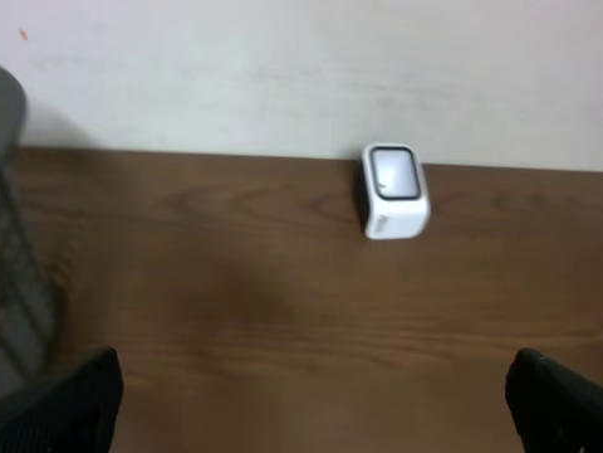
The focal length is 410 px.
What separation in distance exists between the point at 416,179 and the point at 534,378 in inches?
20.65

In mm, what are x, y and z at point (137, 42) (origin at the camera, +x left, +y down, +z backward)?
(198, -223, -497)

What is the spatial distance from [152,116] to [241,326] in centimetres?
32.2

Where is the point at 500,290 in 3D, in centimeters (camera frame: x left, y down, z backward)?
(-28.9, 9.2, -58.2)

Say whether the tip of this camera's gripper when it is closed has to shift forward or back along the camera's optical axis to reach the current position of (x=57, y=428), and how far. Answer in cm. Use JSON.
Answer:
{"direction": "back", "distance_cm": 1.8}

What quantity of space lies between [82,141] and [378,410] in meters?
0.544

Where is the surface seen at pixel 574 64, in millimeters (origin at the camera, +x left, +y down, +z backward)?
(-410, -242, -595)

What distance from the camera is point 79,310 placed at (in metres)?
0.462

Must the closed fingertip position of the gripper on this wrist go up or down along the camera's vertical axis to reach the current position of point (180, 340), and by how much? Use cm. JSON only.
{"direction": "down", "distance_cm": 9.4}

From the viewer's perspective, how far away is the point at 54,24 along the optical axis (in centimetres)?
47.1

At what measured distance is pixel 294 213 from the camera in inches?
23.71

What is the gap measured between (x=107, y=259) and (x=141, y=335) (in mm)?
111

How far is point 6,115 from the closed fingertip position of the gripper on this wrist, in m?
0.251

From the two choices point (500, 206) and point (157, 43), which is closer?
point (157, 43)

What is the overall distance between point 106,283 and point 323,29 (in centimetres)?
40.8

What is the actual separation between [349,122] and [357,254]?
209 mm

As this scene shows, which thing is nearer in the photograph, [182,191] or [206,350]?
[206,350]

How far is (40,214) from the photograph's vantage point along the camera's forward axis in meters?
0.528

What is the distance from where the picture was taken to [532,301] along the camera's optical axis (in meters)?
0.579

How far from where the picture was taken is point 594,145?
0.743 meters

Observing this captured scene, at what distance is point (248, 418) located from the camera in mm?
424

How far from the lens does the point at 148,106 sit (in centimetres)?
56.7

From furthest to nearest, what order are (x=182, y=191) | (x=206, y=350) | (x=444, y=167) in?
(x=444, y=167) > (x=182, y=191) > (x=206, y=350)

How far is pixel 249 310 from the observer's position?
19.56 inches

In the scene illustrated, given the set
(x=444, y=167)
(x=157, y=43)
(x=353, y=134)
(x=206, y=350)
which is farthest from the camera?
(x=444, y=167)

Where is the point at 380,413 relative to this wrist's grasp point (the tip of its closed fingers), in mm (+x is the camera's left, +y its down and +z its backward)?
(-86, 173, -353)

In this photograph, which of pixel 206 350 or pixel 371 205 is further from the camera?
pixel 371 205
